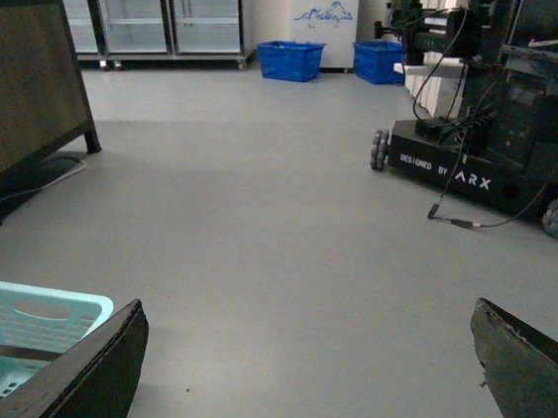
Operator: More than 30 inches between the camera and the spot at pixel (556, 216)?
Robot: Yep.
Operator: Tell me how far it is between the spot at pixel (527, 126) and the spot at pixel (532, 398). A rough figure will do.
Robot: 48 inches.
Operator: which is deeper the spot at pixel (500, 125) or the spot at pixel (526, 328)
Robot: The spot at pixel (500, 125).
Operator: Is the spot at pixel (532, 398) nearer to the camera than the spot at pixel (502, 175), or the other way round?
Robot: The spot at pixel (532, 398).
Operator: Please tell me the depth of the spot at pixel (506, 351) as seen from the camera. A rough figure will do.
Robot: 3 inches.
